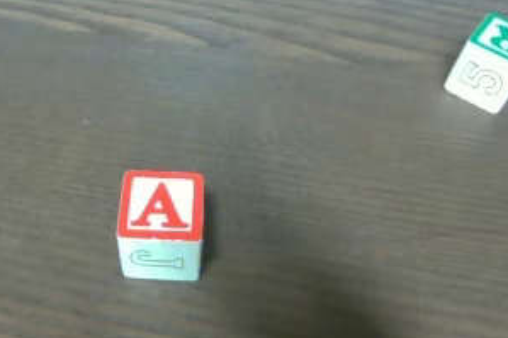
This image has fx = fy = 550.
Do you know how wide the block @ <158, 225> is, in cm? Roughly is fine. Just the number. 3
